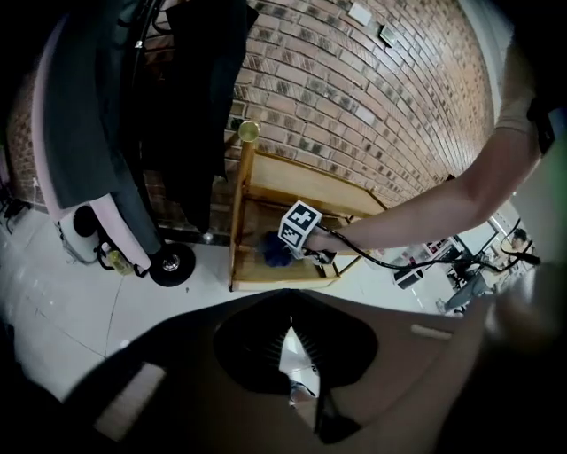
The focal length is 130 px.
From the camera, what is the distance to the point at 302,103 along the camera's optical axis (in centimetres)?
41.1

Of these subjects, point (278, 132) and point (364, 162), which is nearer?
point (278, 132)

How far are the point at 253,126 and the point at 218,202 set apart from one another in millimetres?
596

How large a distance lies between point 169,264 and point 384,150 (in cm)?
139.8

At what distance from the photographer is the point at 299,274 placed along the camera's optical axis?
878 millimetres

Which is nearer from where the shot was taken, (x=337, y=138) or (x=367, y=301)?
(x=337, y=138)

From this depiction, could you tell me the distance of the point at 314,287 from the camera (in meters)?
0.905

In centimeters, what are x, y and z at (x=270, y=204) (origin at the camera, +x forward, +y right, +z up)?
(64.8, -7.6, 10.1)

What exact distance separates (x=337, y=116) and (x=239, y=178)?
1.688 feet

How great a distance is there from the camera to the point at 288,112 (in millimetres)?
430

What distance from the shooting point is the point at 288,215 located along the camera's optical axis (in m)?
0.285

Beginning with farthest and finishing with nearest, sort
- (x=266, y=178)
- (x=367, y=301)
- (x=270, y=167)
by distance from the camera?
(x=367, y=301), (x=270, y=167), (x=266, y=178)

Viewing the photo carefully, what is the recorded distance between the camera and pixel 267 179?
34.8 centimetres

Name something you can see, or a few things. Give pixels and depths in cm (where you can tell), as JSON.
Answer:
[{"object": "brick wall", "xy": [355, 81]}, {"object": "blue cloth", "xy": [272, 251], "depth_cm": 42.8}]

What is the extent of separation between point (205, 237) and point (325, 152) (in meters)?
0.849

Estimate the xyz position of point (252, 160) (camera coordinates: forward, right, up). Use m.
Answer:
(0.412, -0.113, 0.212)

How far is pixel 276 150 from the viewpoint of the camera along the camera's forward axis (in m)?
0.535

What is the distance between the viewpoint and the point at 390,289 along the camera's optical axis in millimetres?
1097
